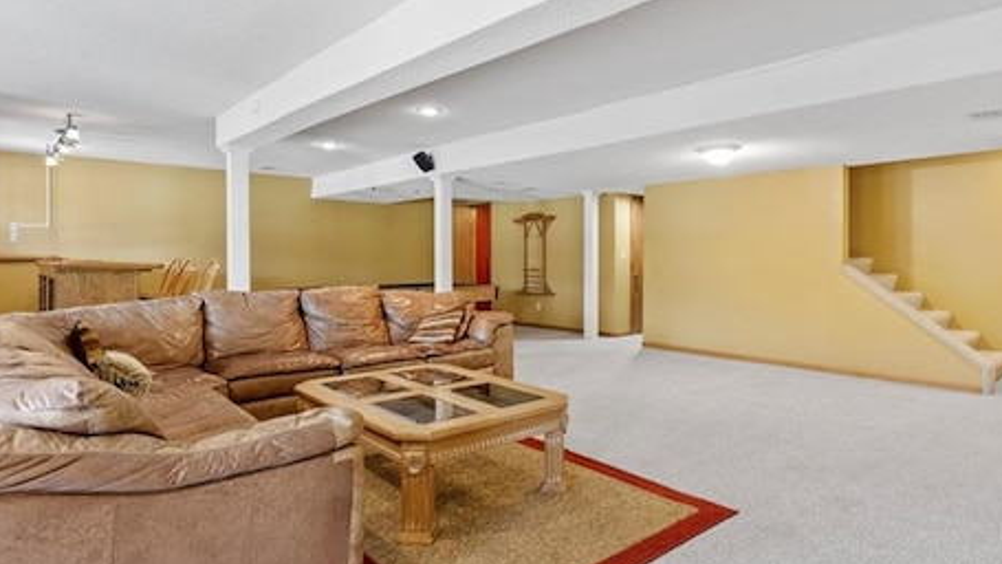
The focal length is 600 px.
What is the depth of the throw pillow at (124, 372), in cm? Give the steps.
Endpoints: (97, 356), (152, 386)
Actual size: about 30.1 cm
Size in pixels = sqrt((152 - 97)^2 + (386 - 356)^2) = 63 px
Depth = focal length * actual size / size in pixels = 600 * 30.1 / 63 = 286.7 cm
